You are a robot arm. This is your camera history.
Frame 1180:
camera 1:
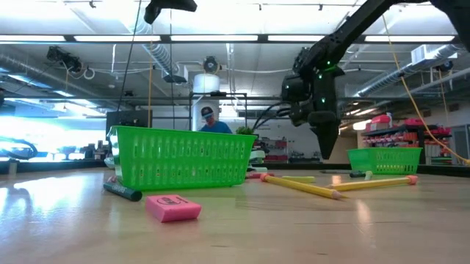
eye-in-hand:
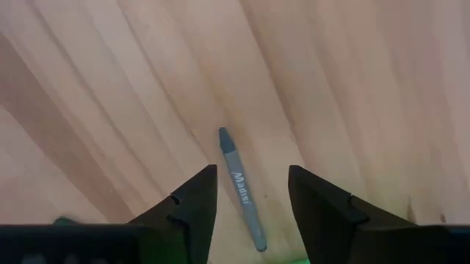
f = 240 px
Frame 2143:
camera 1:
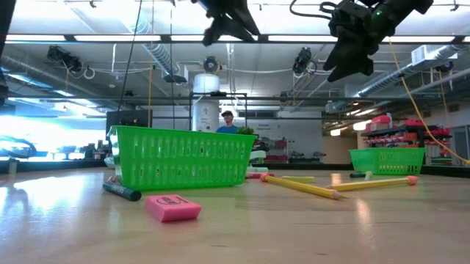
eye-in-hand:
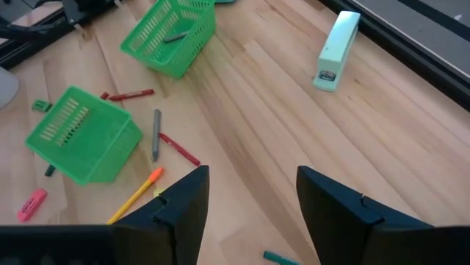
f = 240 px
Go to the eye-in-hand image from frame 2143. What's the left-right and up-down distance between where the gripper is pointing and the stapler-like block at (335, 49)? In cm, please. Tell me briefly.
Translate 12.1 cm right and 5.1 cm up.

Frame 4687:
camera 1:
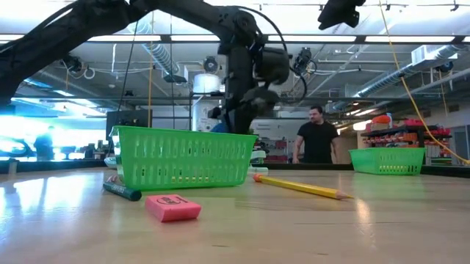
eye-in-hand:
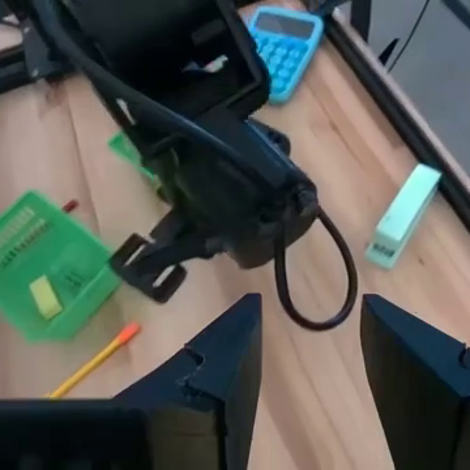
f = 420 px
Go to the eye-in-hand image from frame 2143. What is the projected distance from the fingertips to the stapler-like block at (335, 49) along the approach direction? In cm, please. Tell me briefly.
That'd be 22.9 cm.

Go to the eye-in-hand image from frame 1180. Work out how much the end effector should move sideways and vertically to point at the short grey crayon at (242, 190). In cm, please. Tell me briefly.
0.5 cm left and 2.8 cm down, roughly.

